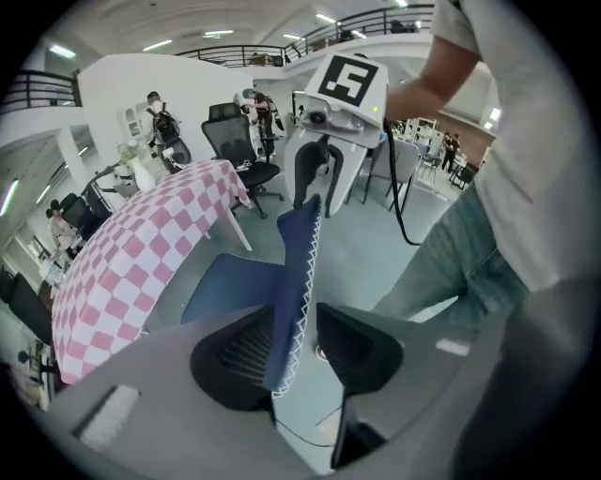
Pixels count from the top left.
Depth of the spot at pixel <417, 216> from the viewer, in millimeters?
~1449 millimeters
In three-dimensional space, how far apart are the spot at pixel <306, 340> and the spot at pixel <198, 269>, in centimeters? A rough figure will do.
~105 centimeters
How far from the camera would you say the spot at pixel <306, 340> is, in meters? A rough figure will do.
~0.72 meters
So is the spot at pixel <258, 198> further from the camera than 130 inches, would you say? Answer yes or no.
No
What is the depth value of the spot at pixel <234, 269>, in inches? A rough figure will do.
~24 inches
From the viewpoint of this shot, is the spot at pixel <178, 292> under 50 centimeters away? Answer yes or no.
No
